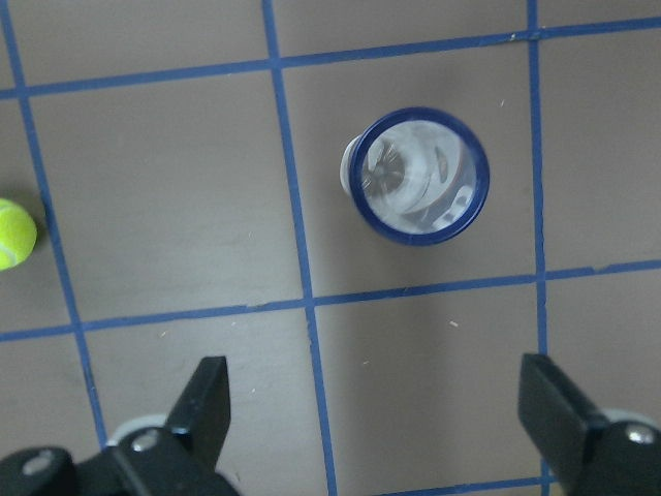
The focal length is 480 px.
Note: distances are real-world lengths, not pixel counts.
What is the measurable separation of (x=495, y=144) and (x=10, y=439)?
59.0 centimetres

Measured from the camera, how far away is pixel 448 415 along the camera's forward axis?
523 mm

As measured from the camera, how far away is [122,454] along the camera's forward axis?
3.74 inches

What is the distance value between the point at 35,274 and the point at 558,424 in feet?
1.662

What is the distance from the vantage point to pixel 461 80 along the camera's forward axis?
17.91 inches

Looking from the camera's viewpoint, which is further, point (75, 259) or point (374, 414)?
point (374, 414)

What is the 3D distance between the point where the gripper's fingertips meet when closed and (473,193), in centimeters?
14.4

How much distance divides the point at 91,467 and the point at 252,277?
0.388 metres

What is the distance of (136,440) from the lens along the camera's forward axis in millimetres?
98

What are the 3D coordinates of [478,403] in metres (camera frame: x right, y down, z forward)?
(0.151, 0.170, 0.521)

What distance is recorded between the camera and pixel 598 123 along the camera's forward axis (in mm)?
467

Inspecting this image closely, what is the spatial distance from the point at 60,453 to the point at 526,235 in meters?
0.463

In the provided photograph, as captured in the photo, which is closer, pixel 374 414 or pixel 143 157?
pixel 143 157

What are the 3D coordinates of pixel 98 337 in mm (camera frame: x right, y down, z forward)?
(-246, 93, 494)

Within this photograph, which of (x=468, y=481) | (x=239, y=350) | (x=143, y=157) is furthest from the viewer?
(x=468, y=481)

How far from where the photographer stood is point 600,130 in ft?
1.537

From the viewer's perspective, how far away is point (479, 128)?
46.4 cm

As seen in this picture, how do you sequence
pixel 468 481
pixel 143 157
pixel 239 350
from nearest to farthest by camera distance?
1. pixel 143 157
2. pixel 239 350
3. pixel 468 481

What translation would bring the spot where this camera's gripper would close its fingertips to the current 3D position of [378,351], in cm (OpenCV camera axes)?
(3.0, 7.2, 34.6)

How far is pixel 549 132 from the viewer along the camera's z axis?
467 millimetres

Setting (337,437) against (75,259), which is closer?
(75,259)

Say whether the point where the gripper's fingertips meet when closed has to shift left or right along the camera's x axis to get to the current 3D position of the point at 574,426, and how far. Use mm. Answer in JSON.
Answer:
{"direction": "right", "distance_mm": 42}

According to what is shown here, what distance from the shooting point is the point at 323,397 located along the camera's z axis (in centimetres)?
51.4

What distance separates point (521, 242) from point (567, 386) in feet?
1.279

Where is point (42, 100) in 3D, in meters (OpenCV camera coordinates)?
(-0.275, -0.135, 0.447)

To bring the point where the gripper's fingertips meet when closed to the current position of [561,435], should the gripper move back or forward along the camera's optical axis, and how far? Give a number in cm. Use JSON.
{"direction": "back", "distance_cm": 4.3}

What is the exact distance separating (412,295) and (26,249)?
0.368m
